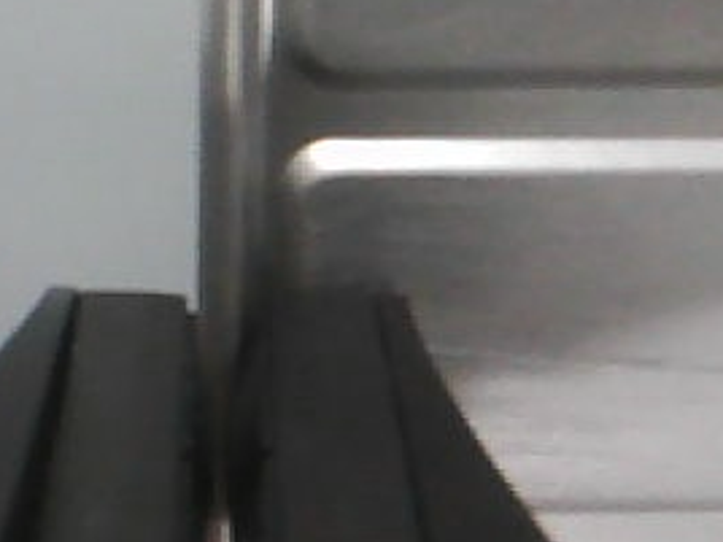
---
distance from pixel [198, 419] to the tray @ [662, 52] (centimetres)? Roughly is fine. Between pixel [198, 419] and the tray @ [662, 52], the distance is 6 cm.
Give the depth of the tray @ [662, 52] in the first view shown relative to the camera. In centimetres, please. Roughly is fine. The tray @ [662, 52] in the first view shown has a depth from the camera of 13 cm.
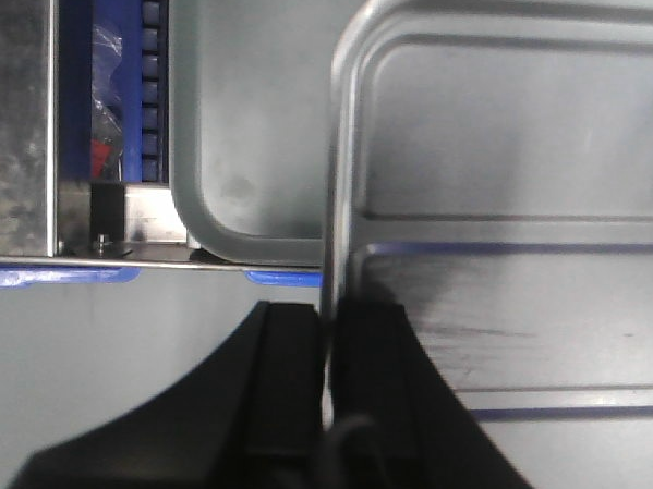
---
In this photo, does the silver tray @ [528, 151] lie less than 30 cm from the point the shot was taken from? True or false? True
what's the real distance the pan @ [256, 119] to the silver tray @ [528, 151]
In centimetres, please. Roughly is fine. Straight-line distance, the pan @ [256, 119] to the silver tray @ [528, 151]: 16 cm.
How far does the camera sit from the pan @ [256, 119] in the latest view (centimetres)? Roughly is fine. The pan @ [256, 119] in the latest view sits 25 cm from the camera.
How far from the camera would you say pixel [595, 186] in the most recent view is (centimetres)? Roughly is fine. Along the camera's viewing axis, pixel [595, 186] in the most recent view is 13 cm out.
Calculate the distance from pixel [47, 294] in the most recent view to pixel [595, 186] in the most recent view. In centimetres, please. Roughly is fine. Pixel [47, 294] in the most recent view and pixel [595, 186] in the most recent view sit about 94 cm from each other.
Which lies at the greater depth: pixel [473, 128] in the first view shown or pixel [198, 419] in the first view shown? Out of pixel [473, 128] in the first view shown and pixel [198, 419] in the first view shown, the one further from the camera is pixel [473, 128] in the first view shown.
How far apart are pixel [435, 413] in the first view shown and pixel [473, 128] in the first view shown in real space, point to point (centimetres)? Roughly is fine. distance from pixel [435, 413] in the first view shown to pixel [473, 128] in the first view shown is roughly 4 cm
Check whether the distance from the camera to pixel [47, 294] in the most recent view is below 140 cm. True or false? True
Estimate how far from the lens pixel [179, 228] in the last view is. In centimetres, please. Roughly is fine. From where the picture was taken, pixel [179, 228] in the last view is about 29 cm away.
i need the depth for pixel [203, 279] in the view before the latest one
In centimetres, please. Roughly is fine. The scene depth at pixel [203, 279] in the view before the latest one is 13 cm.
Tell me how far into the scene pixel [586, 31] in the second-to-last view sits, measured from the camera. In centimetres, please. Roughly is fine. The camera is separated from pixel [586, 31] in the second-to-last view by 13 cm.
